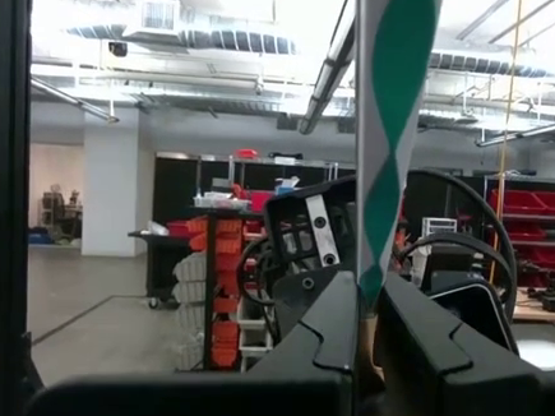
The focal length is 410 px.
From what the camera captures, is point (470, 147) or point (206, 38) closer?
point (206, 38)

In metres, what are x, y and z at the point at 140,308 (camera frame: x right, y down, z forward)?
(-1.349, 1.006, 4.283)

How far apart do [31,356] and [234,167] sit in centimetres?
390.1

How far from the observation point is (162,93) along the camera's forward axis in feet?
16.469

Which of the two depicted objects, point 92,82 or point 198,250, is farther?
point 92,82

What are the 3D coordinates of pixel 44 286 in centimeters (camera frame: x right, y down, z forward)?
(-251.1, 85.7, 475.2)

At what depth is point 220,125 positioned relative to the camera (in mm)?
5355

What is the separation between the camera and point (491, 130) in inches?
185.49

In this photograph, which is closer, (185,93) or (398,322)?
(398,322)

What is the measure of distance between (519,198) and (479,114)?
1.095 m

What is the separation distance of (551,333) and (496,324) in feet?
13.949

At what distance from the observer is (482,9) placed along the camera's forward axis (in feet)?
11.246

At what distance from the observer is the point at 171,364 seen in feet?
9.835

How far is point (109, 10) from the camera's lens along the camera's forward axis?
3.747 meters

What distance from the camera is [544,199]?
4337 mm

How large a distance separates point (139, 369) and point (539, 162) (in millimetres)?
4823

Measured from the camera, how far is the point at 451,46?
377.9 centimetres
